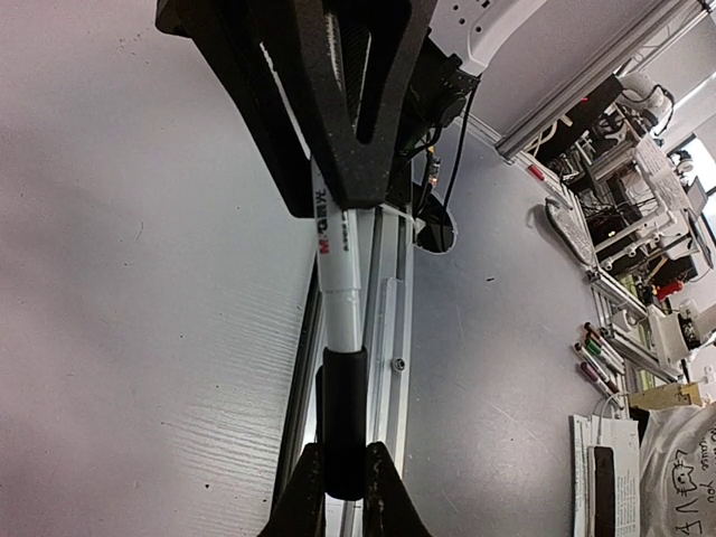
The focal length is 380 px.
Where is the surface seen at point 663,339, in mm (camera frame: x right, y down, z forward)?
(709, 175, 640)

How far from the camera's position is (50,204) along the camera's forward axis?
0.236m

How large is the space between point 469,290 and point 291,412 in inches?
9.75

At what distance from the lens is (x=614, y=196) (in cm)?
294.8

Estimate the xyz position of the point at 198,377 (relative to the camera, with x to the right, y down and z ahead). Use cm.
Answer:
(-10.5, 8.1, 24.5)

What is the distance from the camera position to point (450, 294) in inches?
15.65

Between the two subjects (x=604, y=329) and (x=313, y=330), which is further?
(x=604, y=329)

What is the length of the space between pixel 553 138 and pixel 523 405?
1.531 m

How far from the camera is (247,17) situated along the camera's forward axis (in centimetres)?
8.6

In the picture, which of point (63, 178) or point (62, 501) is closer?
point (62, 501)

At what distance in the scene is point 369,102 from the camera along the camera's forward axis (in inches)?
3.65

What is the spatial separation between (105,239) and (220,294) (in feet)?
0.334

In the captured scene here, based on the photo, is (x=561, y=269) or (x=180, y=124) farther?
(x=561, y=269)

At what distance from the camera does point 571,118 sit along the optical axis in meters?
1.425

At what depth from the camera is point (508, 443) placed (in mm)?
342

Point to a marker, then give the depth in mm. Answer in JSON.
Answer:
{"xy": [341, 269], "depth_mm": 88}

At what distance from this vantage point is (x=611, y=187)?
298.2cm

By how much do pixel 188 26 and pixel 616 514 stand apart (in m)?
0.661
